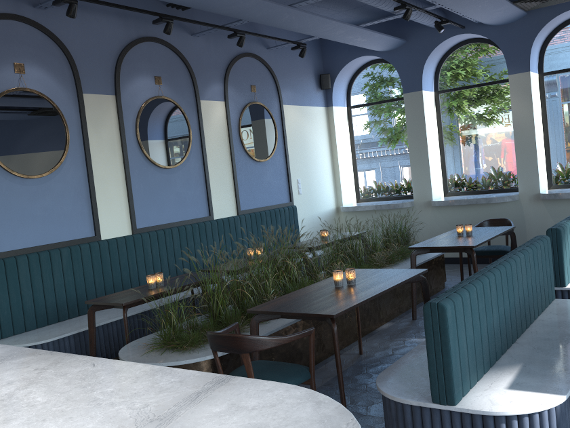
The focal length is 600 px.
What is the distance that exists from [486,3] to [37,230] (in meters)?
5.59

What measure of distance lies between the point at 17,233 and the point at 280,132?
14.3ft

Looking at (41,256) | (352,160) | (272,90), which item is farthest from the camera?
(352,160)

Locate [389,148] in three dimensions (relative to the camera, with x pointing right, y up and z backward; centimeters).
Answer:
(176, 110, -1007)

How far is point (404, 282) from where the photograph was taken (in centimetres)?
443

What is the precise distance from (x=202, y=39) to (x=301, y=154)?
2.51m

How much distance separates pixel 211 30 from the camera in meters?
7.39

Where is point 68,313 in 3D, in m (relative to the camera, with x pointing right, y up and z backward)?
(-2.11, -0.96, -5.95)

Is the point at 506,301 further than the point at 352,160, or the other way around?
the point at 352,160

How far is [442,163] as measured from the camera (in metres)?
9.52

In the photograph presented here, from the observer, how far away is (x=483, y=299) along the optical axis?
3224 millimetres

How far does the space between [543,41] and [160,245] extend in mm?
5998

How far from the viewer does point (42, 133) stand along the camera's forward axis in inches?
231

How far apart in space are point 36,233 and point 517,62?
6.51m

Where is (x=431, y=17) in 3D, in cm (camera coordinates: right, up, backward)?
(205, 275, -833)

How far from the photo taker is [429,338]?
2868 mm

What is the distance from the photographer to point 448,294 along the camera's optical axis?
2.96 metres

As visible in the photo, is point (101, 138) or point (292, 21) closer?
point (101, 138)

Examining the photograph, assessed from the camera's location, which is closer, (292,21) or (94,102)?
(94,102)

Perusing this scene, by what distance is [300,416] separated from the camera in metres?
1.32

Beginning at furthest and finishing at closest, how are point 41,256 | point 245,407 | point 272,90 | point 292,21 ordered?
point 272,90, point 292,21, point 41,256, point 245,407

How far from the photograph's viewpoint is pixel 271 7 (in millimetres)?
6445

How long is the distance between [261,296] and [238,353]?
5.40 ft
